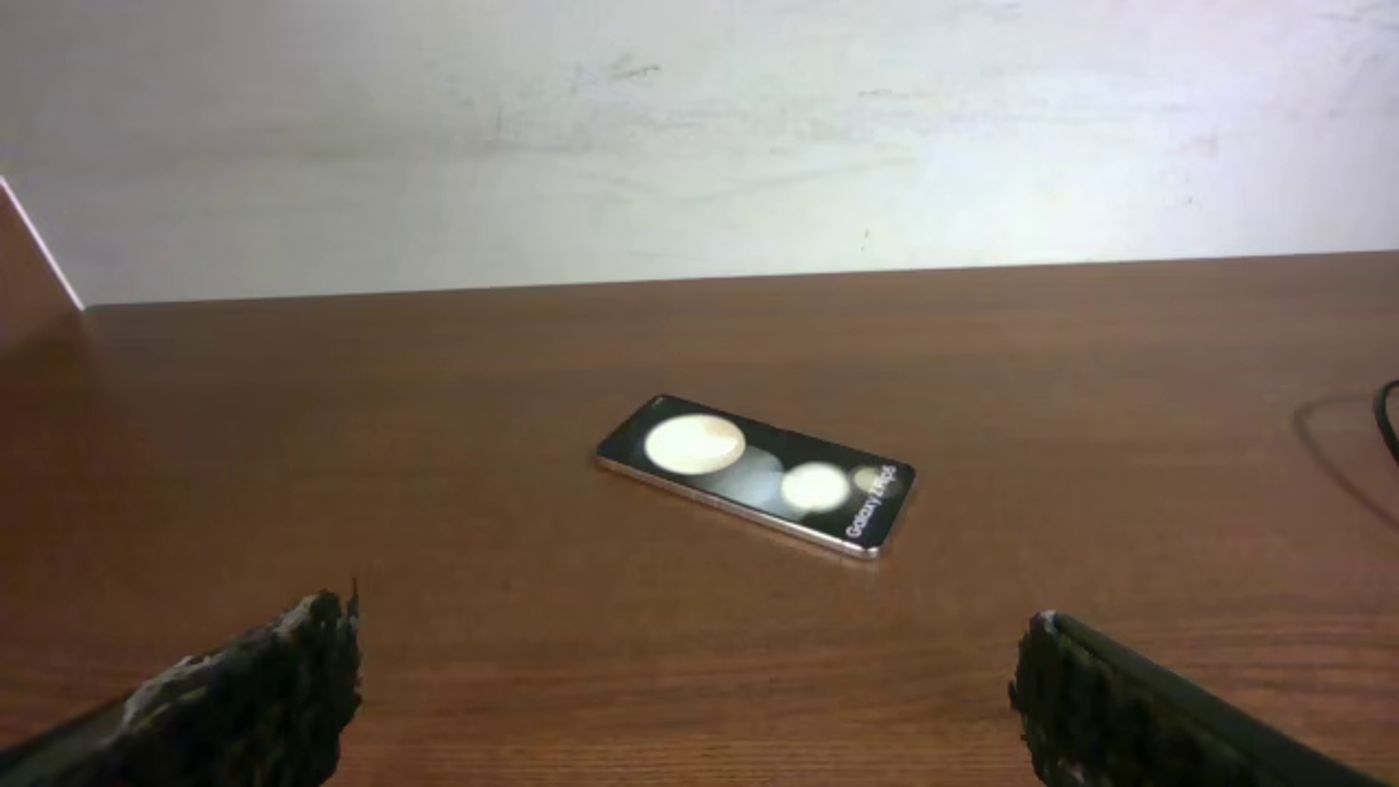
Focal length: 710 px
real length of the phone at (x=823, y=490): 16.7 cm
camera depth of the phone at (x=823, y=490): 36.4 cm
